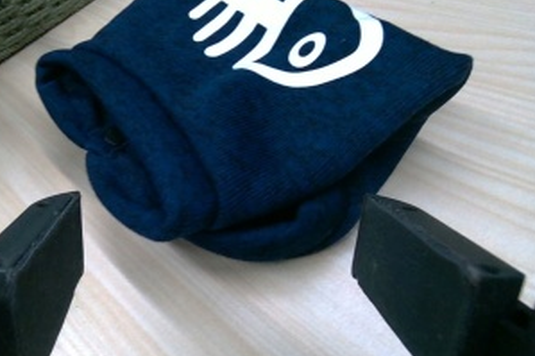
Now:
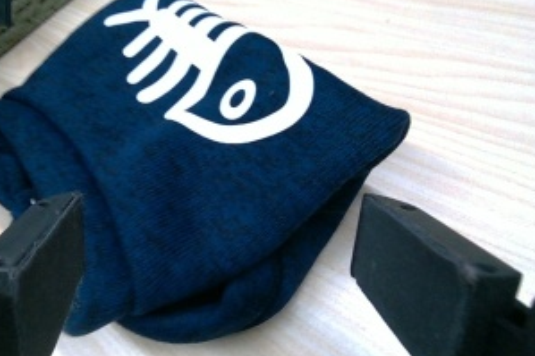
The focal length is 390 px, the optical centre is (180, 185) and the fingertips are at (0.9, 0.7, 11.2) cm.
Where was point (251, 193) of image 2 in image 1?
[324, 125]
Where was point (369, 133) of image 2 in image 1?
[439, 70]
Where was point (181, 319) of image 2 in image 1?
[258, 232]
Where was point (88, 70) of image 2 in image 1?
[155, 29]
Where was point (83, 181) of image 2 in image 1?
[160, 116]
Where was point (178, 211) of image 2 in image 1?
[254, 141]
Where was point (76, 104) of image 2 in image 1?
[147, 54]
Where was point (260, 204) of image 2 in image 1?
[334, 133]
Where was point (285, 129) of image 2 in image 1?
[356, 70]
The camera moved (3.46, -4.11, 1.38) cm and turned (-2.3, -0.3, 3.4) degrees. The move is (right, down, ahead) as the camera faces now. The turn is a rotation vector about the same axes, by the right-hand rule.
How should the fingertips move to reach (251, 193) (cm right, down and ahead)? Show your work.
Same point in image 1: (324, 125)
Lens distortion: small
With the camera's turn undone = (324, 125) rotated by (2.3, 0.3, -3.4) degrees = (323, 100)
Shift in y = 100 - 193 = -93 px
Pixels from centre = 100 - 185 = -85 px
Depth = (focal length * move down - pixels from centre * move ahead) / shift = (390 * (-4.11) - (-85) * 1.38) / (-93) = (-1602.9 - (-117.3)) / (-93) = -1485.6 / (-93) = 16.0 cm
Right of the camera = (x - centre x) * depth / focal length = (251 - 180) * 16.0 / 390 = 2.9 cm
Down from the camera = (y - centre y) * depth / focal length = (193 - 185) * 16.0 / 390 = 0.3 cm
From the fingertips = (right, down, depth) - fingertips = (2.9, 0.3, 16.0) - (0.9, 0.7, 11.2) = (2.0, -0.4, 4.8) cm
Is that point where the fingertips would close? no
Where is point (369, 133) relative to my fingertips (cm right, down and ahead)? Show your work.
Same point in image 1: (439, 70)
Lens distortion: small
With the camera's turn undone = (439, 70) rotated by (2.3, 0.3, -3.4) degrees = (438, 37)
Shift in y = 37 - 133 = -96 px
Pixels from centre = 37 - 185 = -148 px
Depth = (focal length * move down - pixels from centre * move ahead) / shift = (390 * (-4.11) - (-148) * 1.38) / (-96) = (-1602.9 - (-204.24)) / (-96) = -1398.66 / (-96) = 14.6 cm
Right of the camera = (x - centre x) * depth / focal length = (369 - 180) * 14.6 / 390 = 7.1 cm
Down from the camera = (y - centre y) * depth / focal length = (133 - 185) * 14.6 / 390 = -1.9 cm
From the fingertips = (right, down, depth) - fingertips = (7.1, -1.9, 14.6) - (0.9, 0.7, 11.2) = (6.2, -2.6, 3.4) cm
Is that point where the fingertips would close? no
